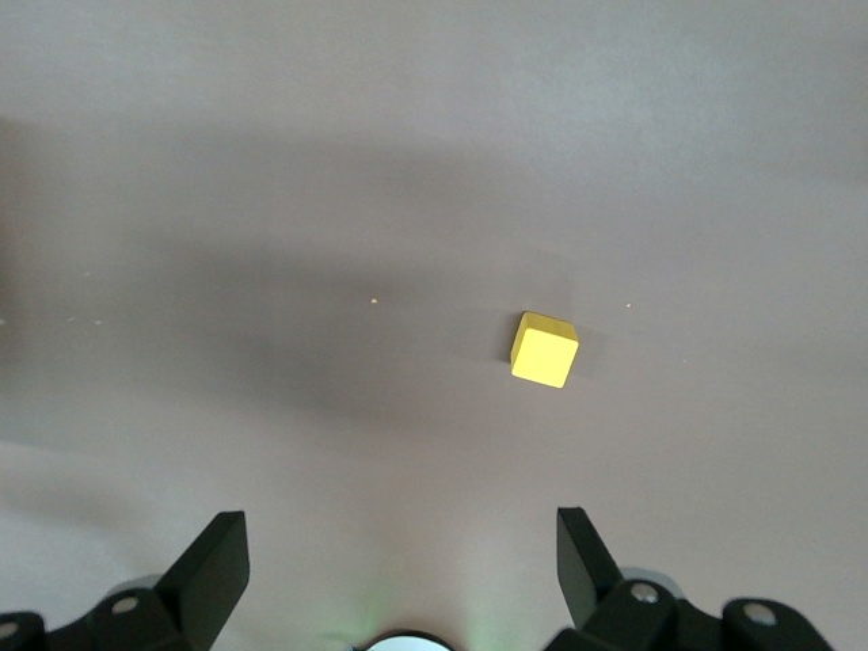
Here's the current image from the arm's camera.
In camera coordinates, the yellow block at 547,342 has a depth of 47.8 cm.
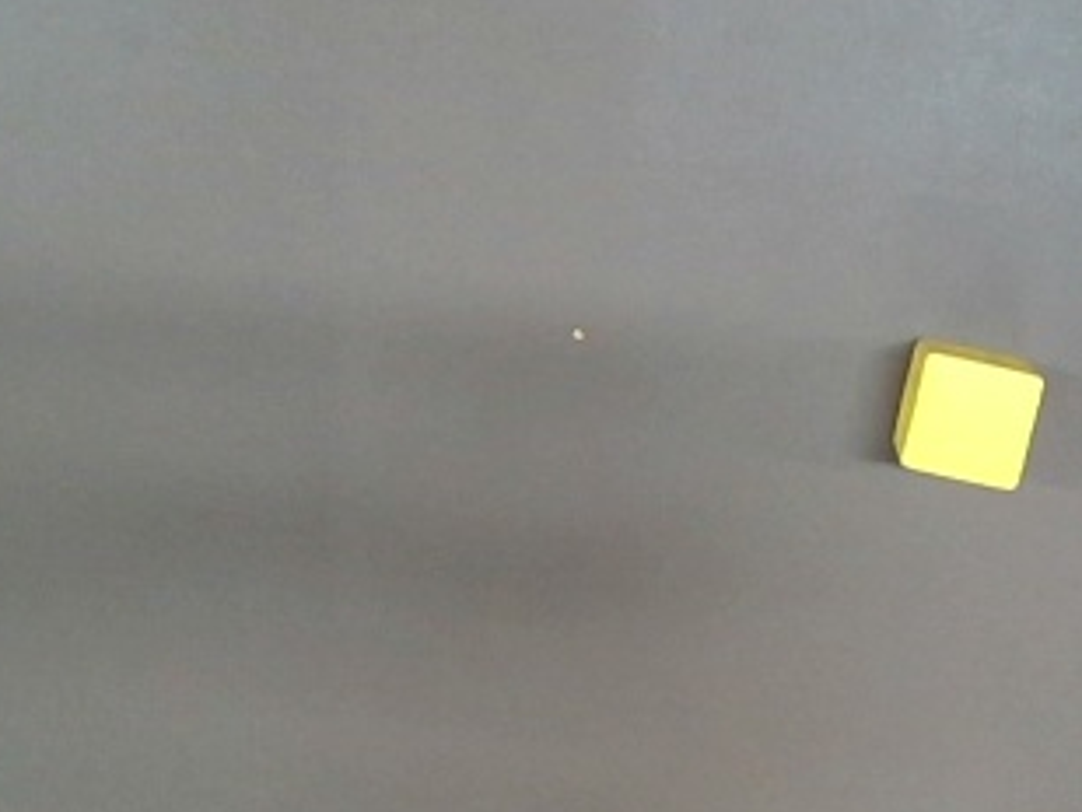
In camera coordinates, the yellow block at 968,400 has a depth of 55.4 cm.
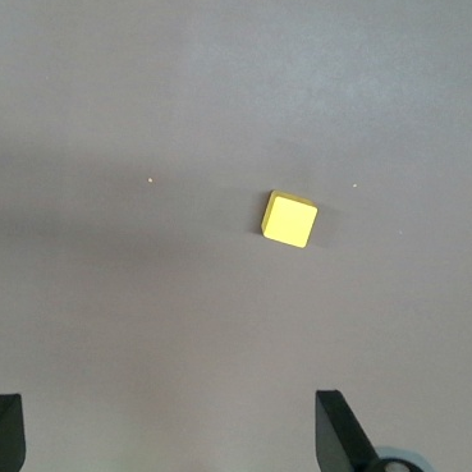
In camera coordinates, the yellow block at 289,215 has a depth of 56.1 cm.
